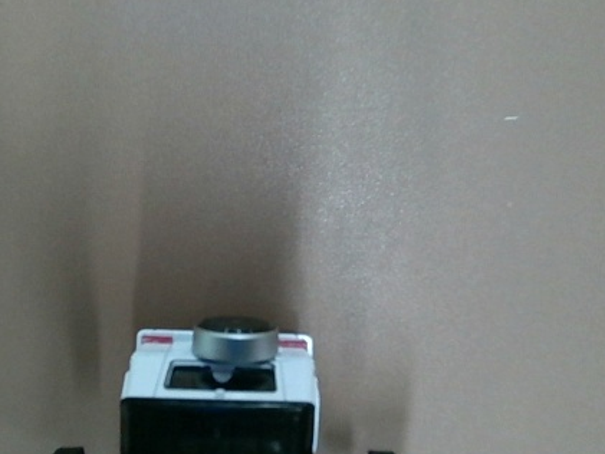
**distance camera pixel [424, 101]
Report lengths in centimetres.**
17.5

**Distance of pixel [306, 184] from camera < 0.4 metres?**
yes

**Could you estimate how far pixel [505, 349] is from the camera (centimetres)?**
18.0

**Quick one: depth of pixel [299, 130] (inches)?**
6.7

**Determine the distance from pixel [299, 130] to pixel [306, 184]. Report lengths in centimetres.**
1.6

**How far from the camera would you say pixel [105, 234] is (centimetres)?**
16.3

